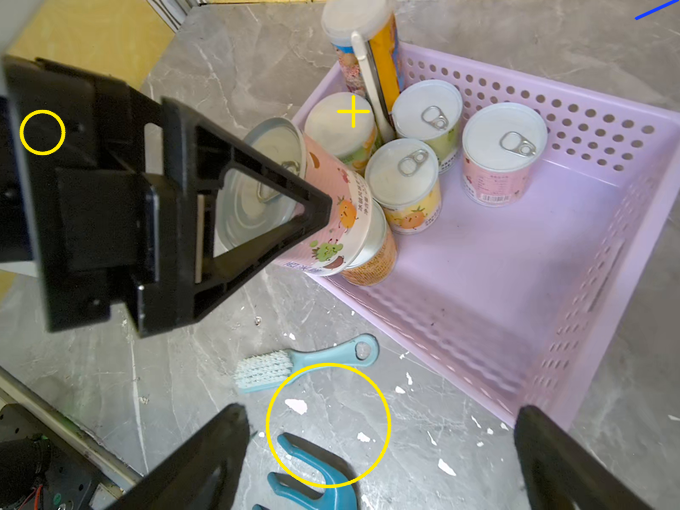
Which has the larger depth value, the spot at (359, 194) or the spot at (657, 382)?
The spot at (657, 382).
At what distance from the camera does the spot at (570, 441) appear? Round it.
About 0.07m.
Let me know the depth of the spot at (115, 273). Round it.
About 0.09m.
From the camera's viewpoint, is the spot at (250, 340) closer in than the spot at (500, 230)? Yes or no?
No.
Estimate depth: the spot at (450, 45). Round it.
About 0.40m.
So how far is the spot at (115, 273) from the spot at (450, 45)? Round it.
About 0.48m.
